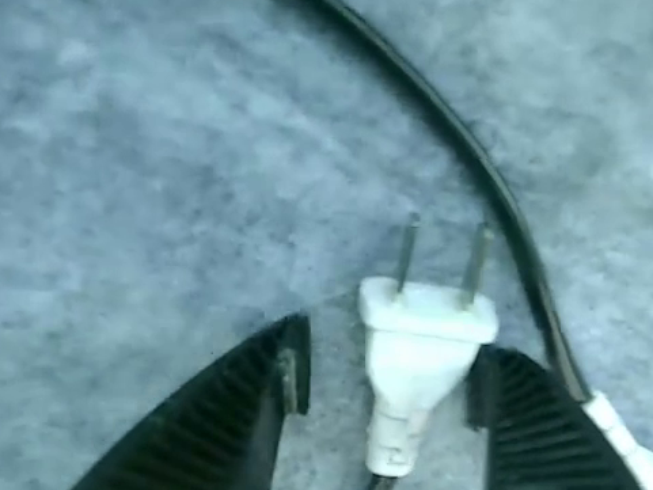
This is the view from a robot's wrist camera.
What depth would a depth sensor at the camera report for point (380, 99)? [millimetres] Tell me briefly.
It's about 114 millimeters away.
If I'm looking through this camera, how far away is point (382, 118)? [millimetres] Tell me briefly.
Roughly 115 millimeters from the viewpoint.
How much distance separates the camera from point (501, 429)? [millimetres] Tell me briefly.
96 millimeters.
